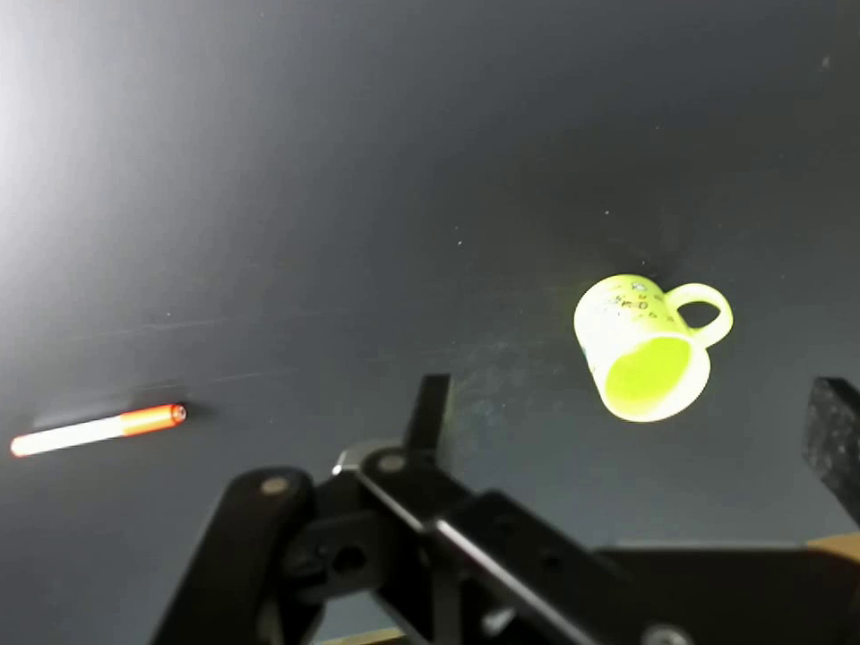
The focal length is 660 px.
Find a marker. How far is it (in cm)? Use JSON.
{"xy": [98, 432], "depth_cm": 55.3}
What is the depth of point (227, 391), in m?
0.567
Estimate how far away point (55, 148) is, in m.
0.444
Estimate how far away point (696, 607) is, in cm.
8.3
